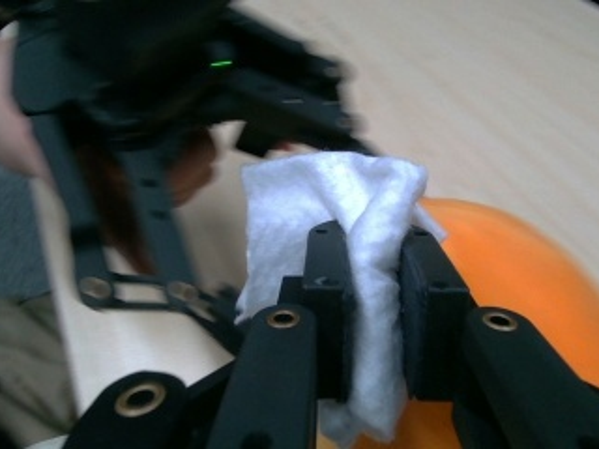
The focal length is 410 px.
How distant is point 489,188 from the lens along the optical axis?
0.274m

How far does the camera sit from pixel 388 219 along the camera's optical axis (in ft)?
0.294

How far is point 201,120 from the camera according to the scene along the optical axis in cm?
14.3

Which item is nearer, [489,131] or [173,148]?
[173,148]

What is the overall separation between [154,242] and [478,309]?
87 mm

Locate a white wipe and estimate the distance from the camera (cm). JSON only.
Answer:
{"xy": [343, 216], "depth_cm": 9.9}

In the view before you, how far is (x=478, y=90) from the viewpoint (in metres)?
0.344

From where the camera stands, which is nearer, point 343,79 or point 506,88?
point 343,79

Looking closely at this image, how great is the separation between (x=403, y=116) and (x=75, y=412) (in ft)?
1.043

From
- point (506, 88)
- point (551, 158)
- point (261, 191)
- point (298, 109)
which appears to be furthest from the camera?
point (506, 88)

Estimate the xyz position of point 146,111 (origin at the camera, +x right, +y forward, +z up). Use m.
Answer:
(-0.044, 0.120, 0.033)

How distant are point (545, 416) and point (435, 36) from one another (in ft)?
1.401

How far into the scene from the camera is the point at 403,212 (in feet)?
0.300

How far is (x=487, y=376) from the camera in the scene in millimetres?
55

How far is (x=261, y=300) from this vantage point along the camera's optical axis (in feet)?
0.337

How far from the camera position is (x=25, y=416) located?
0.272 m

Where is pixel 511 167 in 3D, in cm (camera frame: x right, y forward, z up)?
(15.5, 28.7, 4.2)

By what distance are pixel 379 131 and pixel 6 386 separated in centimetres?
31.7
